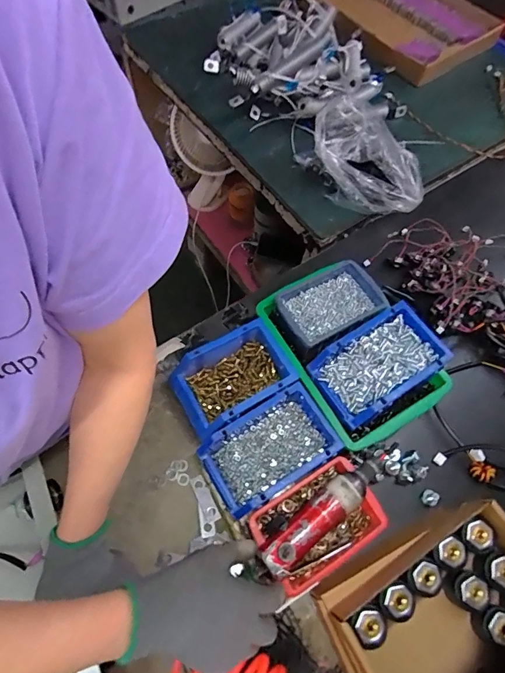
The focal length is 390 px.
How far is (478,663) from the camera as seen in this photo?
0.421 meters

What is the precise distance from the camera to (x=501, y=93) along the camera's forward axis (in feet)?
2.981

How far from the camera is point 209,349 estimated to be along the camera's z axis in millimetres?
546

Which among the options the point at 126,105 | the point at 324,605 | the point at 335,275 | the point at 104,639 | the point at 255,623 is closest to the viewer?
the point at 126,105

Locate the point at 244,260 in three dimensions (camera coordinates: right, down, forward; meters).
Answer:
(-0.023, -0.223, 1.164)

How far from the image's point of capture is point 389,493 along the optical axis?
565mm

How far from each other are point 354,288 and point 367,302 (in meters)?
0.030

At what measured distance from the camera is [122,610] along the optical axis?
1.034 feet

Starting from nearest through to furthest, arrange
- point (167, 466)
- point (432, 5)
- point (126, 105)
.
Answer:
point (126, 105), point (167, 466), point (432, 5)

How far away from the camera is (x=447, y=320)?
617mm

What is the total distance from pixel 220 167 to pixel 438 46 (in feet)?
1.969

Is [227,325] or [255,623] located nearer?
[255,623]

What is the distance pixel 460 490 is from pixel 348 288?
326 millimetres

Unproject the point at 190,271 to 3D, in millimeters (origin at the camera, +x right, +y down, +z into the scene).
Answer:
(-227, -238, 1441)

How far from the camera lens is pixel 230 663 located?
0.341m

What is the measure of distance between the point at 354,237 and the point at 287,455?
0.426m

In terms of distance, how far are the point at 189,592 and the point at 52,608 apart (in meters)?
0.110

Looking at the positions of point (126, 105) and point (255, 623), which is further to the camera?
point (255, 623)

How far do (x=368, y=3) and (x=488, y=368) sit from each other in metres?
1.067

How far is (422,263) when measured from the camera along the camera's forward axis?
0.682m

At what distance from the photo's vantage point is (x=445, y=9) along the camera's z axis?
3.213ft

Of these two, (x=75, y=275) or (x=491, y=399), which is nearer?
(x=75, y=275)

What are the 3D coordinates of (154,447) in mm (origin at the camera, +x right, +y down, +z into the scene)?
(-137, 155, 550)
